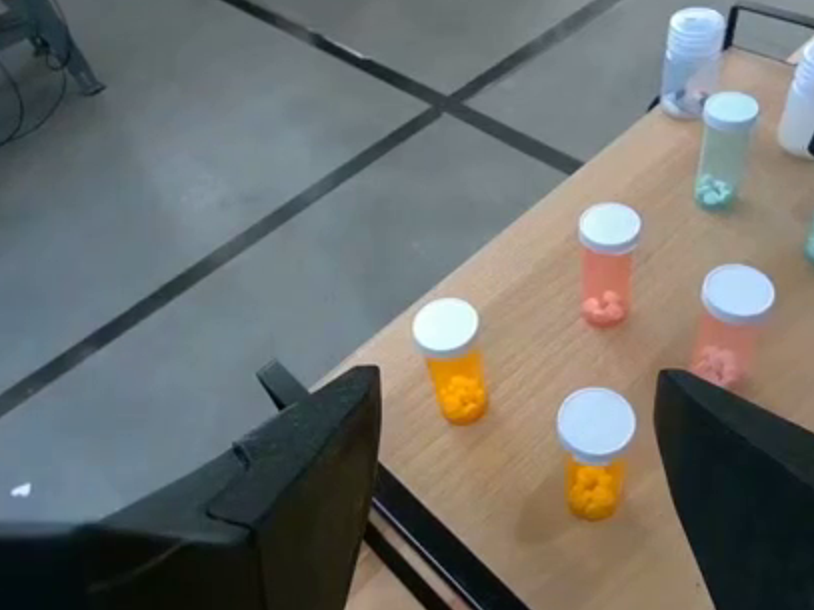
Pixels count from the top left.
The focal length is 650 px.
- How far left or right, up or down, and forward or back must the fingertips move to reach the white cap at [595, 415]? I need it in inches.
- 1.3 inches right, 2.5 inches down and 3.9 inches forward to get there.
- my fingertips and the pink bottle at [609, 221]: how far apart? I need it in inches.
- roughly 7.5 inches
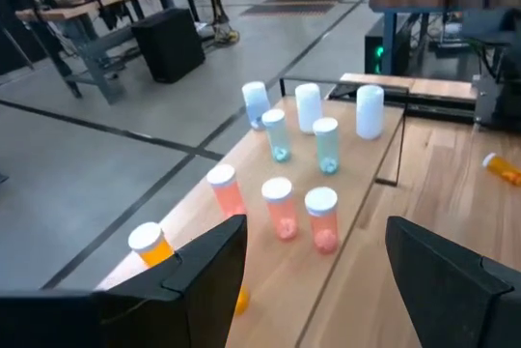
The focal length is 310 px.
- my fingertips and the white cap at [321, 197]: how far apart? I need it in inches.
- roughly 5.6 inches
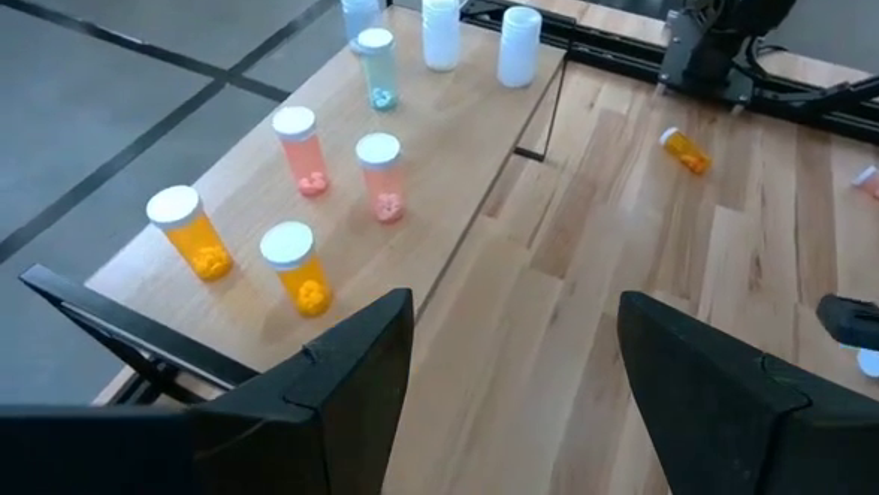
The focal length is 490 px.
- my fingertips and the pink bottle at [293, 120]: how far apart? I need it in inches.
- roughly 9.9 inches
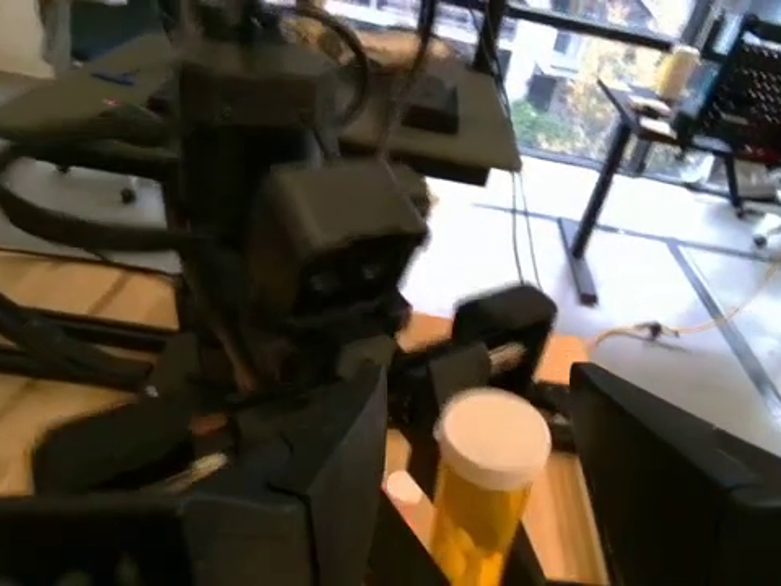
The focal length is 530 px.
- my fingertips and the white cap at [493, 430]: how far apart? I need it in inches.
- roughly 0.8 inches
